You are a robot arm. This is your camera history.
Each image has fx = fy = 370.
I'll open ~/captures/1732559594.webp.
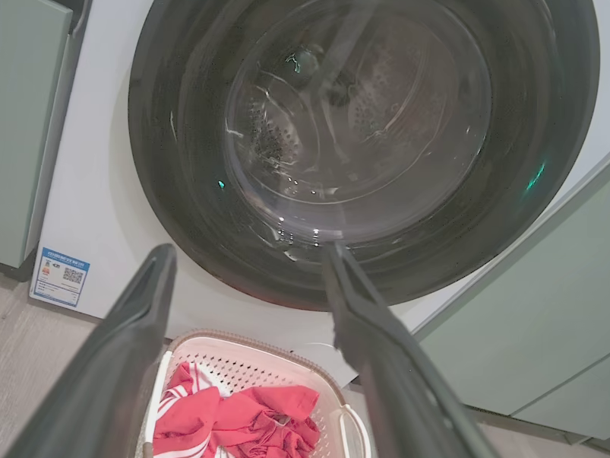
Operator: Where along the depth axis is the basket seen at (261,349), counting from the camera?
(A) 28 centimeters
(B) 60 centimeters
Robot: B
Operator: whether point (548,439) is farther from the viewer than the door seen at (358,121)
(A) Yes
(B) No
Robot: A
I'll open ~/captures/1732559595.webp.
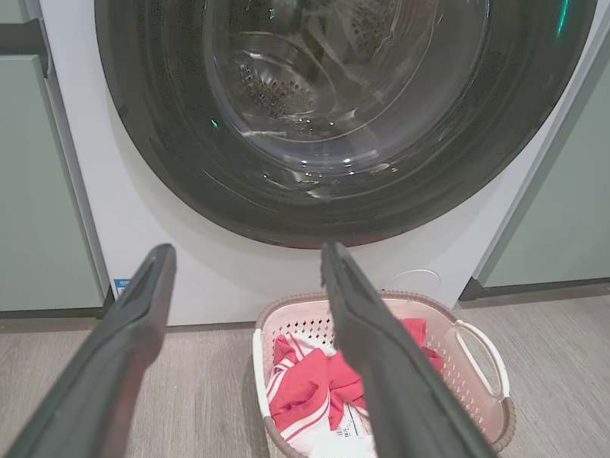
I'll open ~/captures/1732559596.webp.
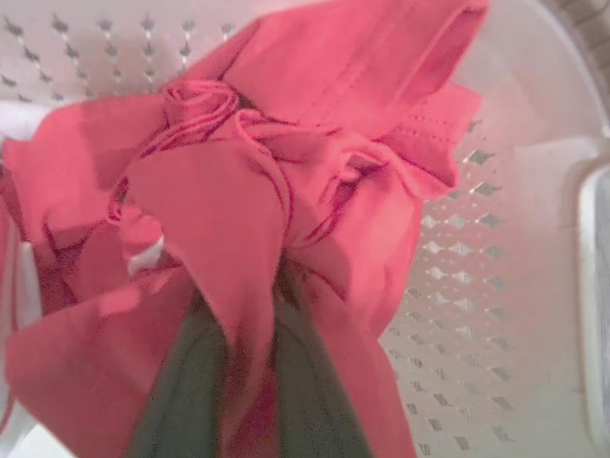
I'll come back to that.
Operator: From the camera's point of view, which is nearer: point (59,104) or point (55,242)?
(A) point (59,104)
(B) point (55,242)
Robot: A
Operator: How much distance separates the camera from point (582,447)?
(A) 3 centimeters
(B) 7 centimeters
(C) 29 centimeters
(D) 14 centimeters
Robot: D
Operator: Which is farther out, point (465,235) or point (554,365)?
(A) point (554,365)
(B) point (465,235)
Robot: B
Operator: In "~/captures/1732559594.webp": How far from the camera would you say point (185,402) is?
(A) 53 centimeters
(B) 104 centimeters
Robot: A
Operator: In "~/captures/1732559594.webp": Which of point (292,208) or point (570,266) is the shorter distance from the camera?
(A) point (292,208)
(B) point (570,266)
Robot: A
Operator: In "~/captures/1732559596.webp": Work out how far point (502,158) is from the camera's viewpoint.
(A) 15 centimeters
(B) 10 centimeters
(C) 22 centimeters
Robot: A
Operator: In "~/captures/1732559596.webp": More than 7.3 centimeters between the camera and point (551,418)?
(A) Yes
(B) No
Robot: A
